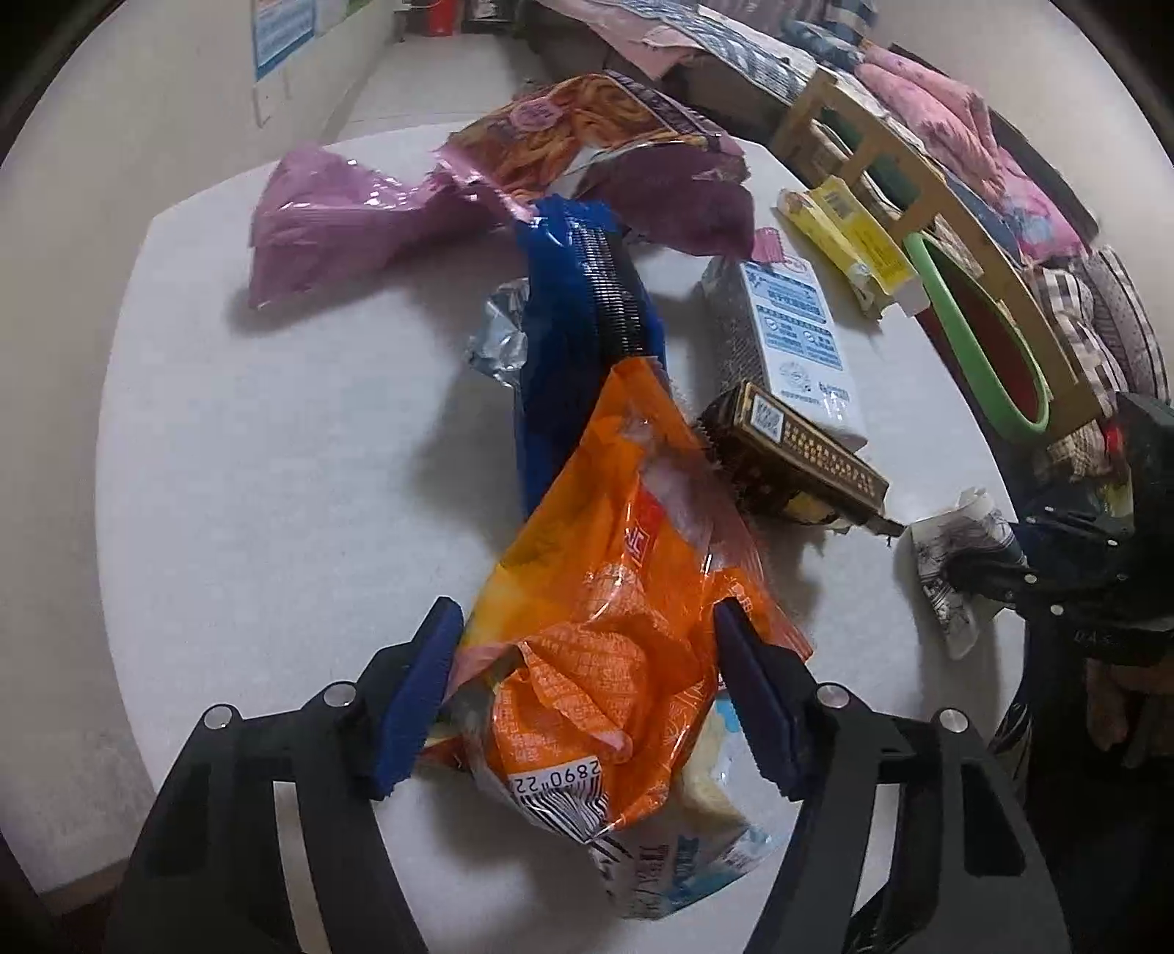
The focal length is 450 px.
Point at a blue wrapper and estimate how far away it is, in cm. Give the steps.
Location: (573, 309)
Edge pixels: (525, 357), (665, 357)
Apparent size = 665 − 525 = 140 px
Real size ≈ 4.0 cm
Depth = focal length × real size ÷ apparent size = 450 × 4.0 ÷ 140 = 12.9 cm
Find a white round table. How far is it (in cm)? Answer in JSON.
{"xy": [257, 478], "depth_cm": 13.0}
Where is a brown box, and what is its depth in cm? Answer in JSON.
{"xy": [800, 463], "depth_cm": 12.8}
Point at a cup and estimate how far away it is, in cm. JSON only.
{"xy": [932, 547], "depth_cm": 17.9}
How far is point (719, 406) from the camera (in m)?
0.133
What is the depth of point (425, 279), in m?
0.174
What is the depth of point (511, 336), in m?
0.127
